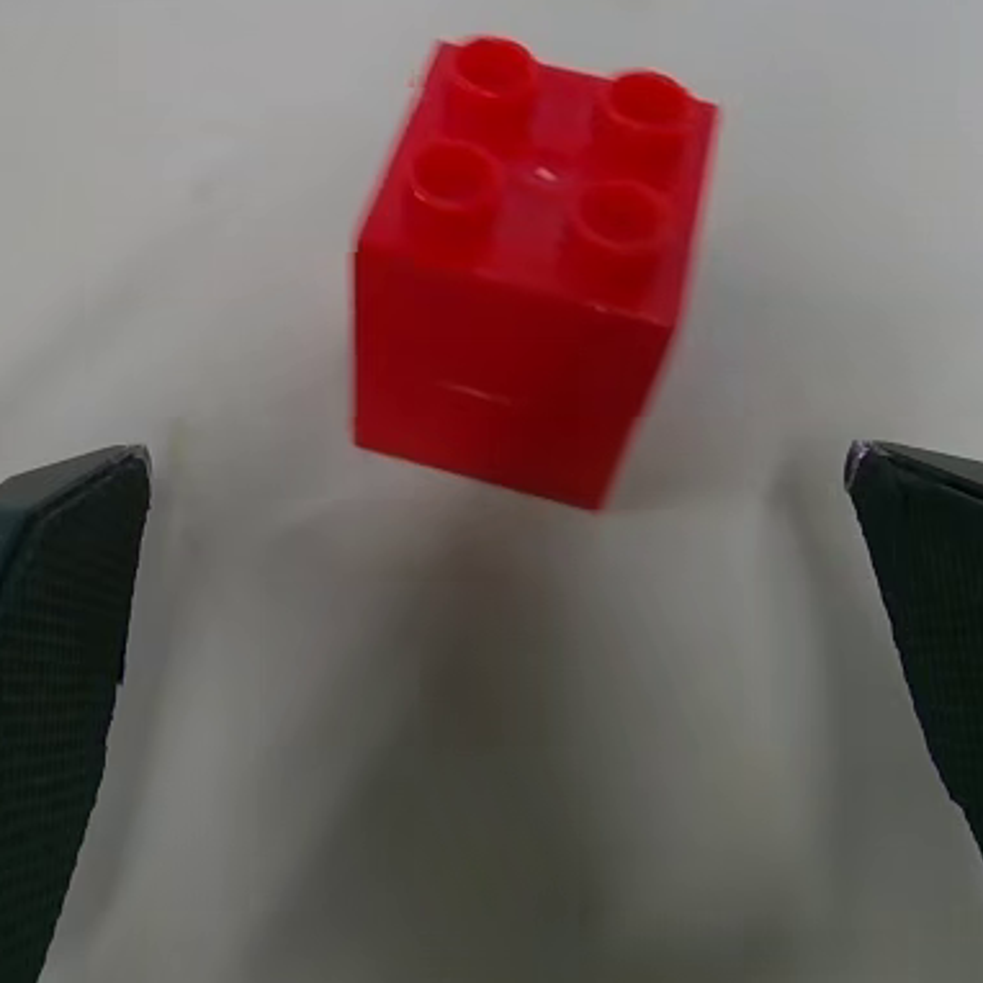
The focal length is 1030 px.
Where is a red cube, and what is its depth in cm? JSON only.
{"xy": [526, 240], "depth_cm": 9.7}
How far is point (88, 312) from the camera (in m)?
0.134
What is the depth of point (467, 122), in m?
0.103
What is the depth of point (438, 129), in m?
0.104
